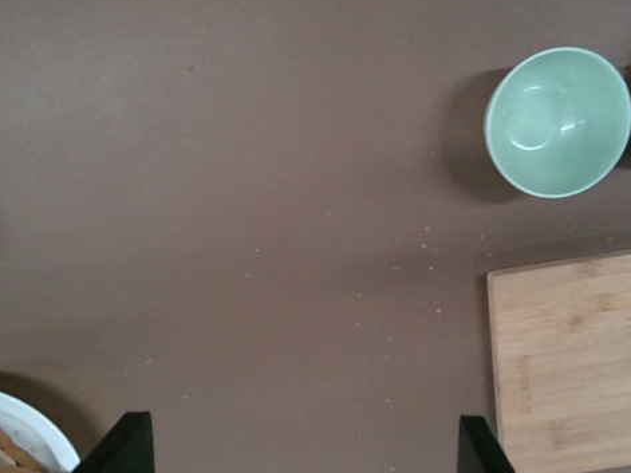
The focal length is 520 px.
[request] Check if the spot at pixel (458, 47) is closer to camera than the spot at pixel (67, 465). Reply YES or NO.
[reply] YES
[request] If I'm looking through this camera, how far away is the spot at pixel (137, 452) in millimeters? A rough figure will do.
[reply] 141 mm
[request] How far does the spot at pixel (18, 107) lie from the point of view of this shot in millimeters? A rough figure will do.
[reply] 462 mm
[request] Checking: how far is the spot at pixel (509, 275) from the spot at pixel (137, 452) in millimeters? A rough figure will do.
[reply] 411 mm
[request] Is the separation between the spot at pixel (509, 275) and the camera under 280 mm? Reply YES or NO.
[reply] NO
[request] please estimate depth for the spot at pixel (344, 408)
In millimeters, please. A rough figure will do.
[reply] 529 mm
